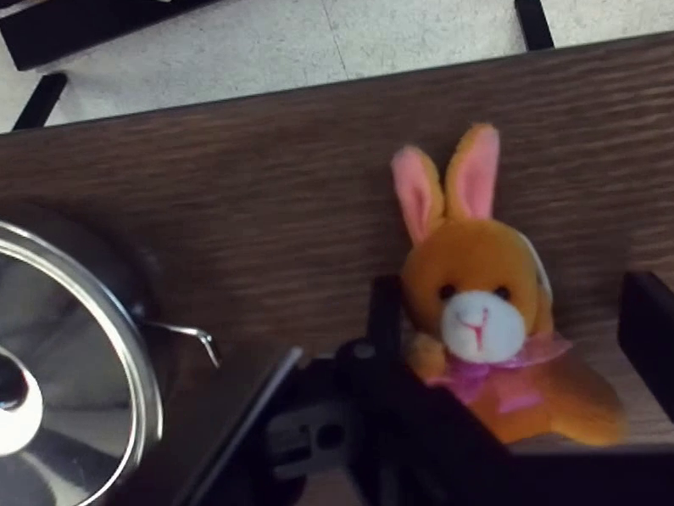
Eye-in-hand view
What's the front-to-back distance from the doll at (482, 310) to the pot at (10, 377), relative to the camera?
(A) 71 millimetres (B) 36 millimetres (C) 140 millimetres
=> (B)
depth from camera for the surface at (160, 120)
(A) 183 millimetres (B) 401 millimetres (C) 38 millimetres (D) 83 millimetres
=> (A)
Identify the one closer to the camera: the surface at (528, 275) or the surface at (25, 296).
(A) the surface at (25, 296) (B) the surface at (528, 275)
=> (B)
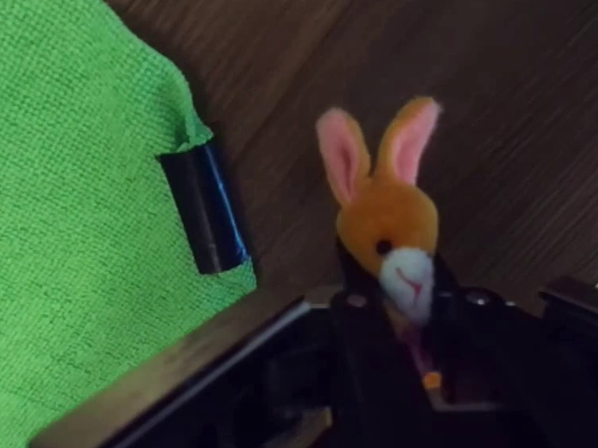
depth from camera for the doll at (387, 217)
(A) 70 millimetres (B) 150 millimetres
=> (B)
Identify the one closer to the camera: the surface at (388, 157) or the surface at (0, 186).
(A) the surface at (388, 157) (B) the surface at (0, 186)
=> (A)
